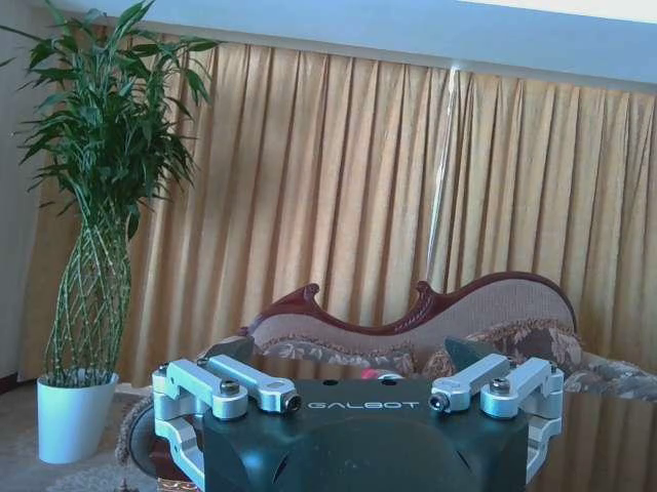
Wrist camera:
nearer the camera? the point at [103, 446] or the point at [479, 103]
the point at [103, 446]

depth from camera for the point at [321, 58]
2.59 meters

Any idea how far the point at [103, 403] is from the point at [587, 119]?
3.25 meters

